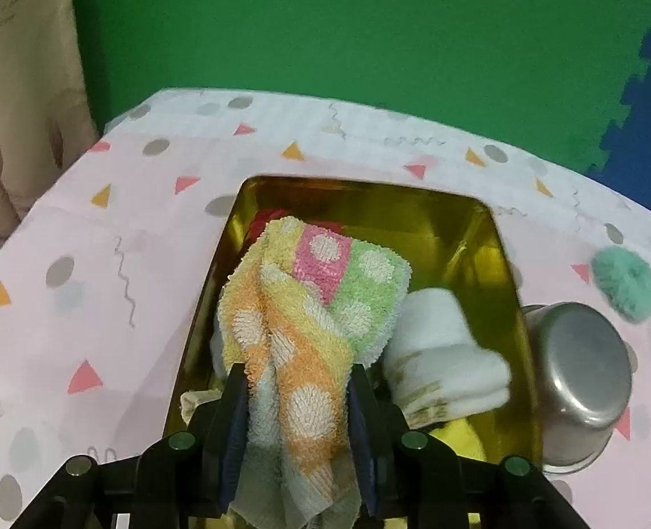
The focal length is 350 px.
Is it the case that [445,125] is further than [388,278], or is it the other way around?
[445,125]

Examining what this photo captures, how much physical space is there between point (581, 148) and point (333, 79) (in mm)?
335

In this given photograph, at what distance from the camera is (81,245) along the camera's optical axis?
0.246m

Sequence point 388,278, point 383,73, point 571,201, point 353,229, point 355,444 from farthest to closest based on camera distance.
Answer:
1. point 383,73
2. point 571,201
3. point 353,229
4. point 388,278
5. point 355,444

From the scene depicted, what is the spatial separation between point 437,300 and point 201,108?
365 mm

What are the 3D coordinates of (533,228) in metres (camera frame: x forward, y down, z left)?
(0.291, -0.036, -0.198)

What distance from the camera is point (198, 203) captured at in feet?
0.915

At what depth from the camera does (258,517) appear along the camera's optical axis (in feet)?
0.310

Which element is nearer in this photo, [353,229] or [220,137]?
[353,229]

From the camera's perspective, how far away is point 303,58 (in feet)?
1.248

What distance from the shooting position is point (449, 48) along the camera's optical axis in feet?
1.068

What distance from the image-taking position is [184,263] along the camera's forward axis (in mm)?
239

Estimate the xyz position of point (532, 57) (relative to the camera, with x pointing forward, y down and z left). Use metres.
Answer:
(0.298, -0.238, -0.240)

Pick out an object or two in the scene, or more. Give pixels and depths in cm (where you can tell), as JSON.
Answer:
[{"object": "steel bowl", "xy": [579, 370], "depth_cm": 16.2}, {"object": "gold tray", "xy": [501, 240]}, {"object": "folded white sock", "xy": [443, 354], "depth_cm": 15.8}, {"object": "dotted towel", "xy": [307, 331], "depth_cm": 11.3}]

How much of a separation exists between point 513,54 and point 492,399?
36.6cm

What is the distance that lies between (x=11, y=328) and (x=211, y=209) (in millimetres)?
198

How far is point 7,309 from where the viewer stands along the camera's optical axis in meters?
0.200

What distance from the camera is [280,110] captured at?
388mm
